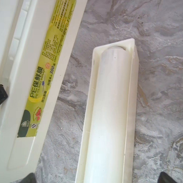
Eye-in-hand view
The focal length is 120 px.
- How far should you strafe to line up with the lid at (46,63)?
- Left: 0.068 metres
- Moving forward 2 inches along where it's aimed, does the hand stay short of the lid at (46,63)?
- Yes
